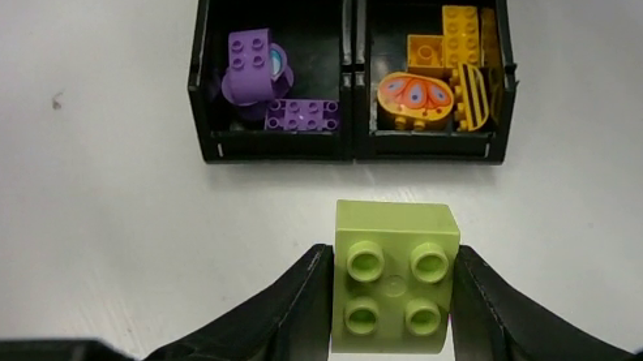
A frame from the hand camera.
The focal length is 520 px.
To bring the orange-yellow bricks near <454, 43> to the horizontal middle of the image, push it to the left.
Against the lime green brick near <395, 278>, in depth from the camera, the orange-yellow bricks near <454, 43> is farther.
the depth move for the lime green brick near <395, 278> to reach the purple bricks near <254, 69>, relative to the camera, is farther
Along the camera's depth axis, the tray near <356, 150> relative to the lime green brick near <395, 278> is farther.
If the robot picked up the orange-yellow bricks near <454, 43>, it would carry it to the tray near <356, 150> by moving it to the left in the frame.
